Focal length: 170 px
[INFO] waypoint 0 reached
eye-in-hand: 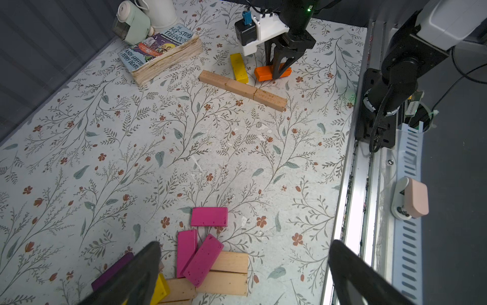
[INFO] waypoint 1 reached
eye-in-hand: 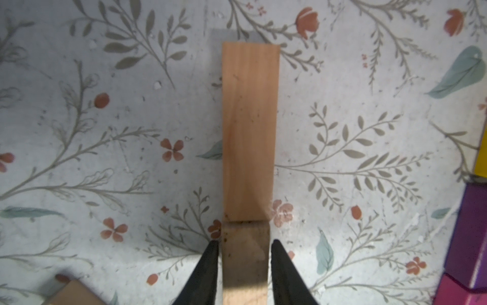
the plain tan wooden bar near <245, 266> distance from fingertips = 1.1 centimetres
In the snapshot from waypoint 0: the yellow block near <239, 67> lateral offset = left by 1.0 centimetres
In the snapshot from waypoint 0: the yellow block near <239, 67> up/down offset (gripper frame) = up by 7.1 centimetres
